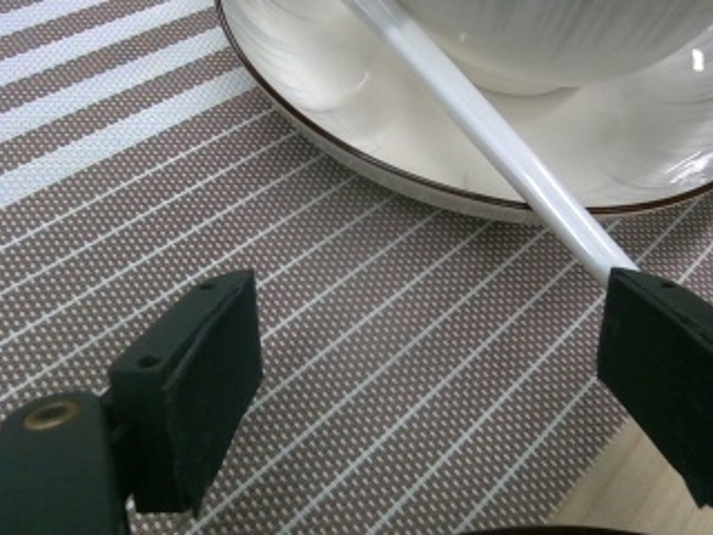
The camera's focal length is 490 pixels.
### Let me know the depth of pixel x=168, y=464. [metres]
0.065 m.

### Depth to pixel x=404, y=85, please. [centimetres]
16.7 cm.

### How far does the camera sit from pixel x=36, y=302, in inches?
5.0 in.

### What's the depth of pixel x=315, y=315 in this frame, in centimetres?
12.8 cm.

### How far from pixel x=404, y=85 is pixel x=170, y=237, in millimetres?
92 mm.

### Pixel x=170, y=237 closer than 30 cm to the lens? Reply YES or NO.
YES.

